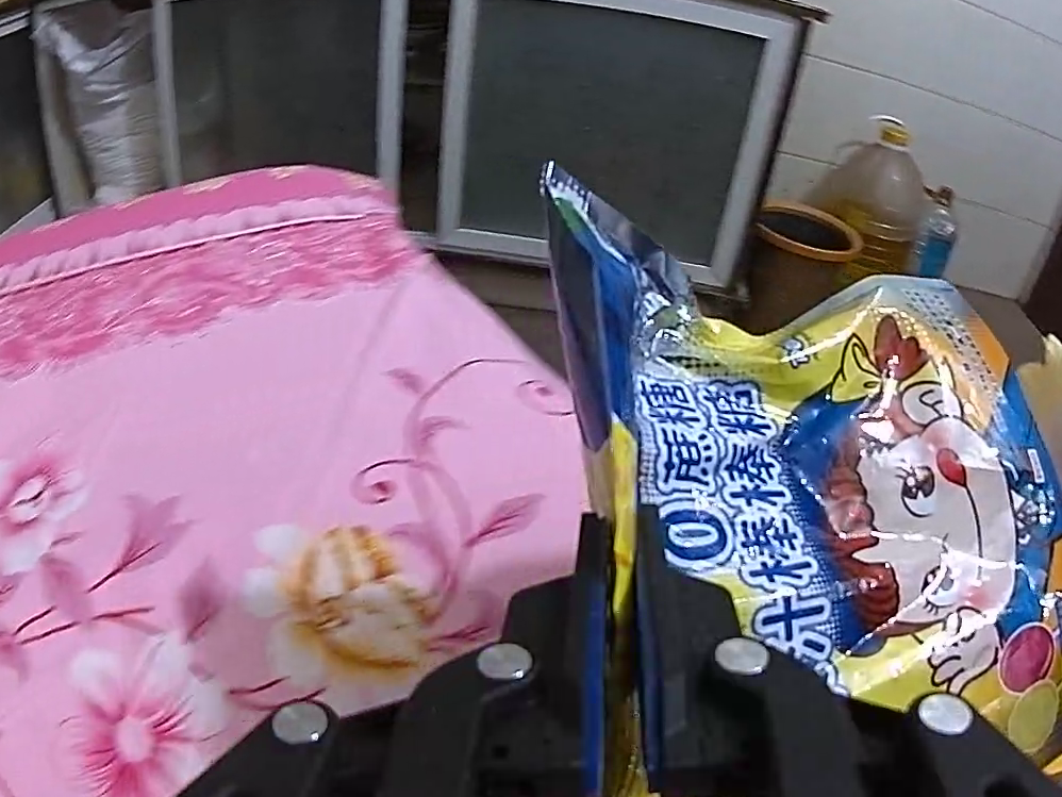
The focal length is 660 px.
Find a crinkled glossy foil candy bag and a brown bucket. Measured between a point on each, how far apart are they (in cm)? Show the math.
Crinkled glossy foil candy bag: at (852, 466), depth ≈ 16.5 cm
Brown bucket: at (799, 255), depth ≈ 133.4 cm
Gap in the image plane ≈ 42.8 cm
Depth gap = 133.4 - 16.5 = 116.9 cm
Total distance = √(gap in the image plane² + depth gap²) = √(42.8² + 116.9²) = 124.5 cm
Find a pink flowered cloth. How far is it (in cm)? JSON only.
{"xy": [154, 471], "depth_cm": 27.7}
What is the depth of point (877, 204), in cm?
160.2
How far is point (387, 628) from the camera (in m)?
0.248
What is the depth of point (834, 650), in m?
0.137
